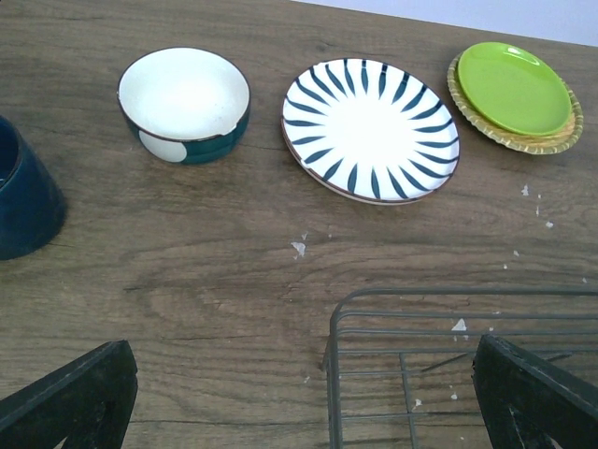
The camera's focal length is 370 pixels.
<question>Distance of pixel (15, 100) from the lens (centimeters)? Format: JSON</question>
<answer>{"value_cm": 36.3}</answer>
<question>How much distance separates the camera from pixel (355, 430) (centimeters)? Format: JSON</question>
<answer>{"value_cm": 28.0}</answer>
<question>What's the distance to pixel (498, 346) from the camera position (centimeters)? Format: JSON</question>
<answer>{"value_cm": 8.4}</answer>
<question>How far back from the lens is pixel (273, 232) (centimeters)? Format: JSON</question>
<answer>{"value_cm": 34.3}</answer>
